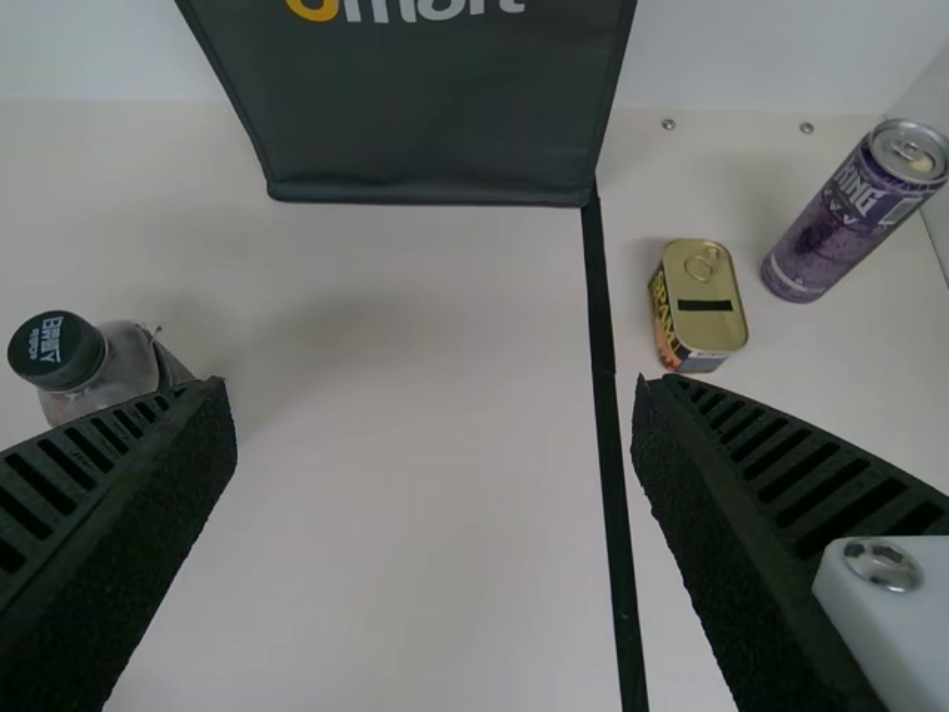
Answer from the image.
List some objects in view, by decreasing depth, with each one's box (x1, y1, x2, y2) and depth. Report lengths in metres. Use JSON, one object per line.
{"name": "yellow tin can", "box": [649, 239, 749, 372], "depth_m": 0.439}
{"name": "black fabric bin", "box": [176, 0, 635, 206], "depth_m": 0.438}
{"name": "purple beverage can", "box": [761, 119, 949, 303], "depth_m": 0.370}
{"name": "clear bottle", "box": [7, 310, 193, 427], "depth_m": 0.294}

